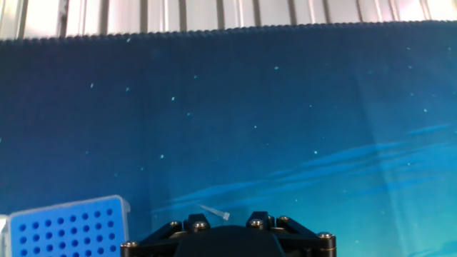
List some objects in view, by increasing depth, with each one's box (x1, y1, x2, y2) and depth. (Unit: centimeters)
blue pipette tip rack: [10, 196, 130, 257], 24.5 cm
dark blue mat: [0, 22, 457, 239], 30.8 cm

